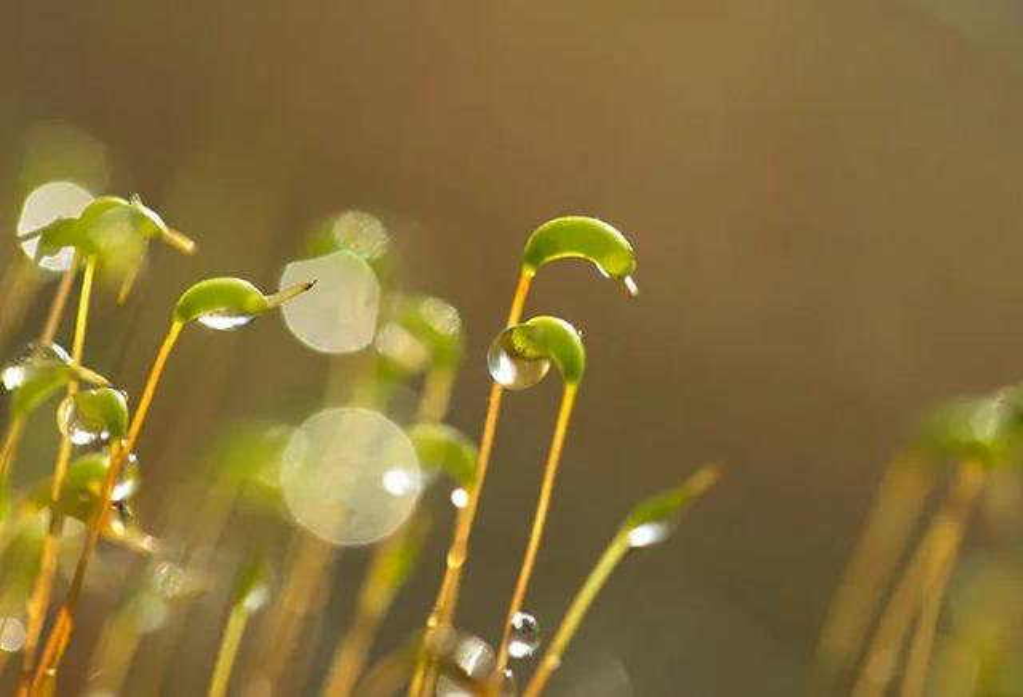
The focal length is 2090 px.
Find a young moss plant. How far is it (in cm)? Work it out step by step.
Position in the image: (189, 307)
Edges: (32, 691), (234, 278)
Size in pixels = √((234 - 32)² + (691 - 278)²) = 460 px
True size ≈ 1.2 cm
Depth = focal length × true size / size in pixels = 2090 × 1.2 / 460 = 5.5 cm
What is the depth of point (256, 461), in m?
0.068
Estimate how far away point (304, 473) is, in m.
0.076
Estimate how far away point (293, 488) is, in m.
0.075
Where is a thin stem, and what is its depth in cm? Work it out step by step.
Position in the image: (56, 486)
Edges: (27, 675), (91, 256)
Size in pixels = √((91 - 27)² + (675 - 256)²) = 424 px
True size ≈ 1.3 cm
Depth = focal length × true size / size in pixels = 2090 × 1.3 / 424 = 6.4 cm
